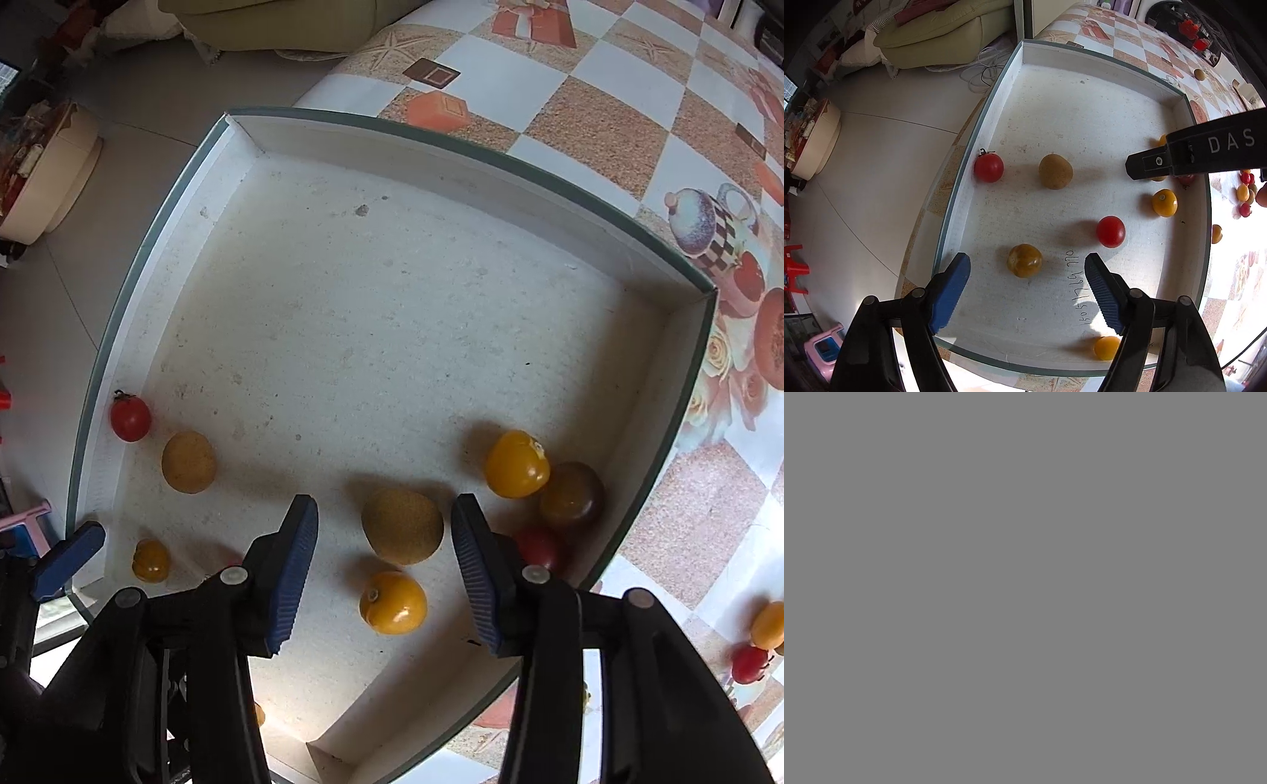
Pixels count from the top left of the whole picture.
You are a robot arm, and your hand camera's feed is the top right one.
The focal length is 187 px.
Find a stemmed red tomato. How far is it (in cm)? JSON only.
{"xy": [988, 167], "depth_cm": 12.9}
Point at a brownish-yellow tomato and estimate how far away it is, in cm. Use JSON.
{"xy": [1024, 261], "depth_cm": 11.3}
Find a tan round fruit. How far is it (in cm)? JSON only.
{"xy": [1055, 171], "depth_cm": 12.2}
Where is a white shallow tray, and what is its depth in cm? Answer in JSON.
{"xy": [1056, 99], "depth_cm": 16.2}
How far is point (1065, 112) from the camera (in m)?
0.158
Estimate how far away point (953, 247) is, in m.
0.125
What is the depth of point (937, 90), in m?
0.901
